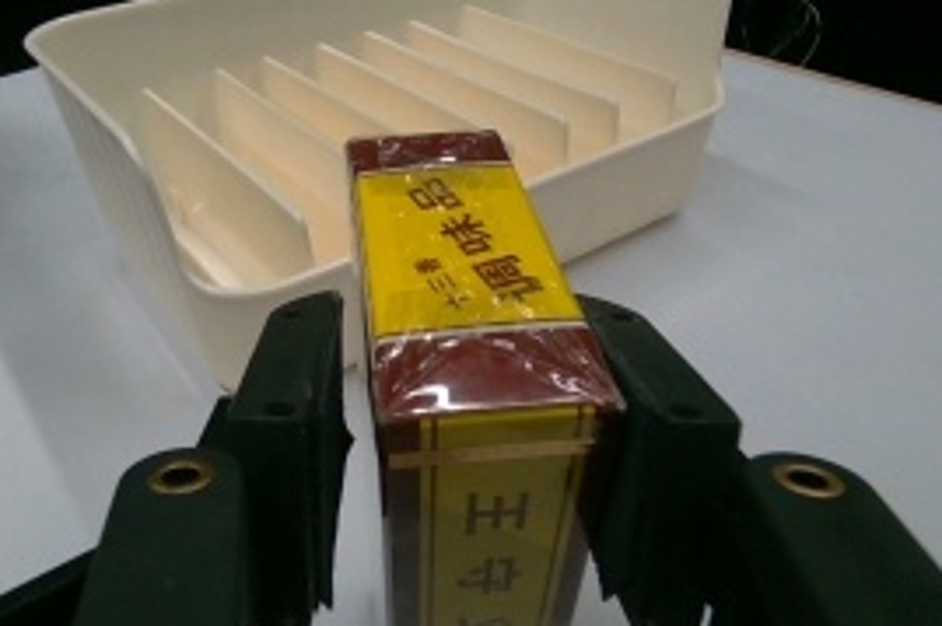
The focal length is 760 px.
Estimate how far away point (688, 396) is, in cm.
7.4
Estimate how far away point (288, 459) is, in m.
0.07
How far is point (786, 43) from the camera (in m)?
1.76
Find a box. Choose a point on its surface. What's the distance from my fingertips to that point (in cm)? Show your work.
Where the fingertips would meet: pixel (444, 372), depth ≈ 11.2 cm
Box: pixel (495, 400), depth ≈ 7.3 cm
Forward = object depth − fingertip depth = 7.3 − 11.2 = -3.9 cm
Right of the fingertips ≈ 0.2 cm
Down from the fingertips ≈ 0.0 cm
Straight-line distance = √(forward² + right² + down²) = √((-3.9)² + 0.2² + 0.0²) = 3.9 cm
